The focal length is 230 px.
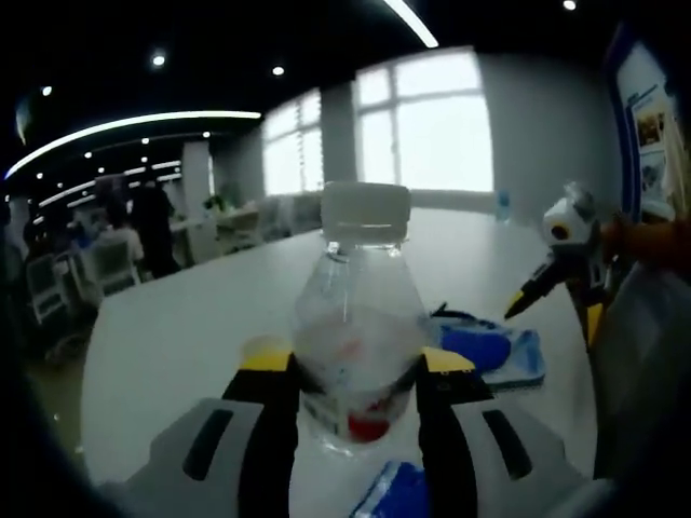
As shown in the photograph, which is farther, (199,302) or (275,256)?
(275,256)

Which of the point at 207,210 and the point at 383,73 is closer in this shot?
the point at 383,73

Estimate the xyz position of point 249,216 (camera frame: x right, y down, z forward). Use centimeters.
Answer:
(-142.4, -49.7, 286.5)

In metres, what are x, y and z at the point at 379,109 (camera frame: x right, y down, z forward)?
(0.318, -1.845, 2.529)

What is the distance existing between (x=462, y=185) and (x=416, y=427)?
2476 mm

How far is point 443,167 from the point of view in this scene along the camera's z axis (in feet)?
7.517

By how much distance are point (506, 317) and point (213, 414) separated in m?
0.355

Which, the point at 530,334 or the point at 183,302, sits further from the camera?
the point at 183,302

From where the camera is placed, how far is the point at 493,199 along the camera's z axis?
6.637ft

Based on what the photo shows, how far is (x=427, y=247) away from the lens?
2.799 feet

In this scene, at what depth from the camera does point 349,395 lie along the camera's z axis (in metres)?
0.076

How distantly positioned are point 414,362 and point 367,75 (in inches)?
134.31

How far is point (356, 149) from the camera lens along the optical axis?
2882 millimetres

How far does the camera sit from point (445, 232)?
1.097m

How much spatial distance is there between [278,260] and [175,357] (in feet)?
1.772

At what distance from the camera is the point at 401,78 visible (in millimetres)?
2199

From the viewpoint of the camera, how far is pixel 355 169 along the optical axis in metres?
2.973
